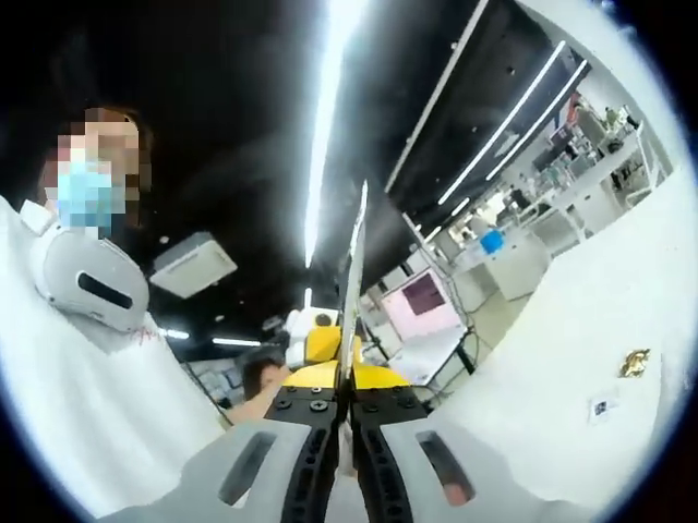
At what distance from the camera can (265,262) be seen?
3.533 meters

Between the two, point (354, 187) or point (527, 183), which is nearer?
point (354, 187)

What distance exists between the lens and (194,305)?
3.478 metres

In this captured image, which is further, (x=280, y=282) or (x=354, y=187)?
(x=280, y=282)

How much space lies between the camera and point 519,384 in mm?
375

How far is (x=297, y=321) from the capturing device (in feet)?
0.978

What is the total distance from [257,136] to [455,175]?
3953mm

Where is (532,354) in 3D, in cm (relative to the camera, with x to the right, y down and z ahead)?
(50.3, 24.9, 43.1)

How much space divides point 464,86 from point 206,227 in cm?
387.9

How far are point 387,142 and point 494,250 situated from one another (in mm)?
2028

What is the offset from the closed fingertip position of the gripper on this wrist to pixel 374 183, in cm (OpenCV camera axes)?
(7.0, -27.4, 48.6)

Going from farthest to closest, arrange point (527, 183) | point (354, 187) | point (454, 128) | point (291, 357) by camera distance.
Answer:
point (527, 183), point (454, 128), point (354, 187), point (291, 357)

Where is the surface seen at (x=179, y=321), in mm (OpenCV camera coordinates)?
(-3236, 1167, 3550)

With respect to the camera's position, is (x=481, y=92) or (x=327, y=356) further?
(x=481, y=92)

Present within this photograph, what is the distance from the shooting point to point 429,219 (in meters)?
5.060

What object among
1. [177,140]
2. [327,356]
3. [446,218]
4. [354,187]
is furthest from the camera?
[446,218]

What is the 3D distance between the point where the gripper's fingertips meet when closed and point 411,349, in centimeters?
76.9

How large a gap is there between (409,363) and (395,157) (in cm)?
310.8

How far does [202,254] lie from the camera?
2.271 m

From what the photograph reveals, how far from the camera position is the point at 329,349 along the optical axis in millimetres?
167

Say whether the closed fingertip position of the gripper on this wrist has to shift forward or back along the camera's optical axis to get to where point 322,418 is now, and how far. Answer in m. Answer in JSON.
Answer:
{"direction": "back", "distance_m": 0.063}

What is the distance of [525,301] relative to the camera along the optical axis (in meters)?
2.177

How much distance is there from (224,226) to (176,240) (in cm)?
64.4

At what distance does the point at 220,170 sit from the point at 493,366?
2467 millimetres

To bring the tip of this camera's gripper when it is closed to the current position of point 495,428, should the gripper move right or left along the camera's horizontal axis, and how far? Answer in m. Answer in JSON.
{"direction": "right", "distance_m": 0.295}

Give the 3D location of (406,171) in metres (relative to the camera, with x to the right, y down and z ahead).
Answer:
(1.026, -1.533, 3.605)

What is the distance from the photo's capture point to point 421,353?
704 millimetres
